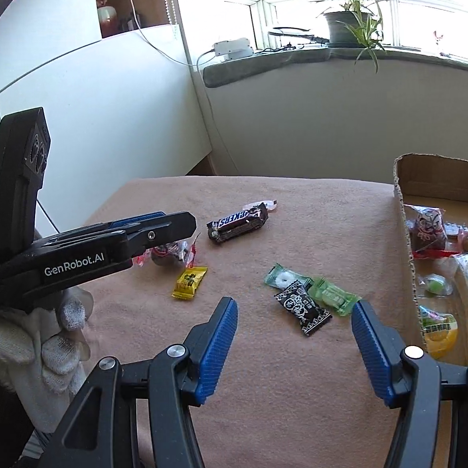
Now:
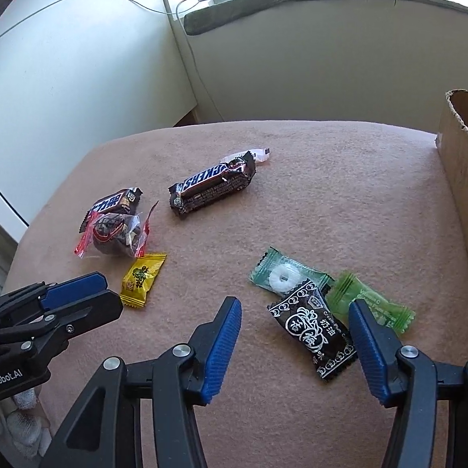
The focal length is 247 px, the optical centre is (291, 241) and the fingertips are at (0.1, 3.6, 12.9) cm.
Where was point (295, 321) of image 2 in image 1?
[289, 302]
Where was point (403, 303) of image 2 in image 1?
[354, 293]
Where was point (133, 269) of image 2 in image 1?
[184, 275]
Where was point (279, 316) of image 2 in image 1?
[280, 300]
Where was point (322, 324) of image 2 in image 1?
[304, 302]
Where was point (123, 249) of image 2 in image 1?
[176, 262]
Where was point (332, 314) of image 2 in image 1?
[311, 298]
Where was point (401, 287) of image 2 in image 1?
[354, 285]
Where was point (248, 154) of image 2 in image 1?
[262, 204]
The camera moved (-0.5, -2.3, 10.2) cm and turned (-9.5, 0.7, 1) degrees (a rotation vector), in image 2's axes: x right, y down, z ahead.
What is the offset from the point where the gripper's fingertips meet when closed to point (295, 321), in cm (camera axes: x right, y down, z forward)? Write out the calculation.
Same point in image 1: (289, 302)
Lens distortion: small
Without the rotation = (289, 302) rotated by (9.5, -0.7, -1) degrees = (287, 260)
Parallax in y = 260 - 321 = -61 px
Pixels from centre = 260 - 241 = 19 px
Depth = (focal length · move down - pixels from centre · move ahead) / parallax = (247 · (-2.3) - 19 · 10.2) / (-61) = (-568.1 - 193.8) / (-61) = -761.9 / (-61) = 12.5 cm
Right of the camera ≈ 0.2 cm
Down from the camera ≈ 4.2 cm
Offset = (right, down, depth) - fingertips = (0.2, 4.2, 12.5) - (0.1, 3.6, 12.9) = (0.1, 0.6, -0.4) cm
If I closed now, would that point be between the fingertips? yes
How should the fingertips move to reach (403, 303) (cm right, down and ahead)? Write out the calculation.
Same point in image 1: (354, 293)
Lens distortion: too large to triangulate
Estimated depth ≈ 12.4 cm
Right of the camera ≈ 6.2 cm
Down from the camera ≈ 3.5 cm
Offset = (right, down, depth) - fingertips = (6.2, 3.5, 12.4) - (0.1, 3.6, 12.9) = (6.1, -0.1, -0.5) cm
If I closed now, would that point be between the fingertips? no
